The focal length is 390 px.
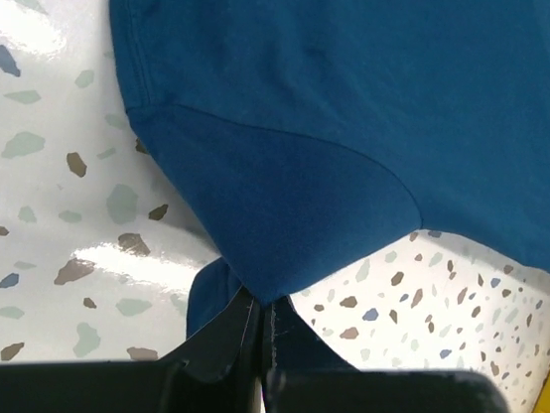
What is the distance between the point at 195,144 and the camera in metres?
0.228

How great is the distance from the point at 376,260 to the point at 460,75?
6.97 inches

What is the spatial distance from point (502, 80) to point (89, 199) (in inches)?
14.43

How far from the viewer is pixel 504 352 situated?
474mm

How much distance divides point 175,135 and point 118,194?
0.048 metres

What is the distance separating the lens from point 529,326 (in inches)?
19.38

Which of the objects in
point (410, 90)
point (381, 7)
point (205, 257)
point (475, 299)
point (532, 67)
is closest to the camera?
point (205, 257)

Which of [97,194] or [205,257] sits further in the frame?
[205,257]

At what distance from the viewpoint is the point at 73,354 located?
0.231 m

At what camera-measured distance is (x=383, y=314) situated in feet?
1.159

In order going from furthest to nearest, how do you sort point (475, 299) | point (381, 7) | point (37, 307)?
point (475, 299) → point (381, 7) → point (37, 307)

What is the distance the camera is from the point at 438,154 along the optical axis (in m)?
0.329

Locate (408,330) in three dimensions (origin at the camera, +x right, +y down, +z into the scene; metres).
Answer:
(0.132, 0.123, 0.374)

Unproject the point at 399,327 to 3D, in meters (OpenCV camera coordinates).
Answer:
(0.121, 0.117, 0.368)

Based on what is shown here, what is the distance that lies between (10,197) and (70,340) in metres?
0.089

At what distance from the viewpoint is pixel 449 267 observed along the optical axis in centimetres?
38.8

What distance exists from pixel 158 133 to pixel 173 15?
0.221 feet

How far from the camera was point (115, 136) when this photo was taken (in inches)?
8.76

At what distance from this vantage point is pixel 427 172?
31.7 centimetres

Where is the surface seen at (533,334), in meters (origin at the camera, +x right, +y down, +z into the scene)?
(0.350, 0.172, 0.501)

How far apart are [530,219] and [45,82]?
43.5 cm

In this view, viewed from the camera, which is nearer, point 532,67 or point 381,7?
point 381,7

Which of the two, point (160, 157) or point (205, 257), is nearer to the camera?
point (160, 157)
